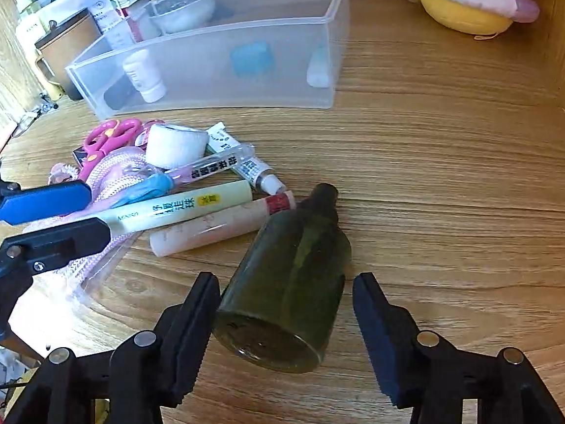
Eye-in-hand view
Q1. If I'm looking through this camera, how far away is the white tube at <241, 219>, in mm?
A1. 155 mm

Q2. Grasp planning: width of the dark green bottle, in mm?
A2. 41 mm

Q3. Say how far the white tube at <241, 219> is from the dark green bottle at <280, 301>. Use mm.
A3. 68 mm

Q4. what depth is the dark green bottle at
Use mm.
A4. 95 mm

